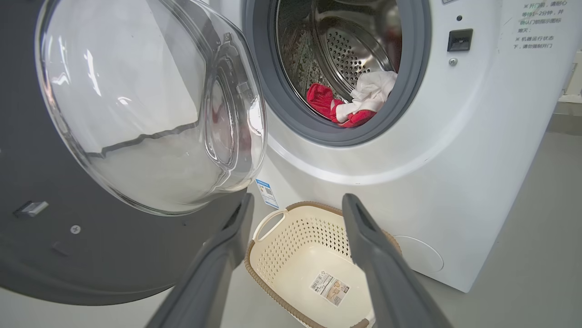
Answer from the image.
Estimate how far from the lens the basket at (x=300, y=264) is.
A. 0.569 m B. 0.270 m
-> A
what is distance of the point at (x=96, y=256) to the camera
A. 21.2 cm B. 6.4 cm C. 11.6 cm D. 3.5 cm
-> A
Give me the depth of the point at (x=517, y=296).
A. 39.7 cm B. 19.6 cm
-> A
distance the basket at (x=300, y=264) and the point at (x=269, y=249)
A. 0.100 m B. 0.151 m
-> A
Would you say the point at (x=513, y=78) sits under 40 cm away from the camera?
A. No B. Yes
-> B
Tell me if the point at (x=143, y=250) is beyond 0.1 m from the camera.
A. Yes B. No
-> A
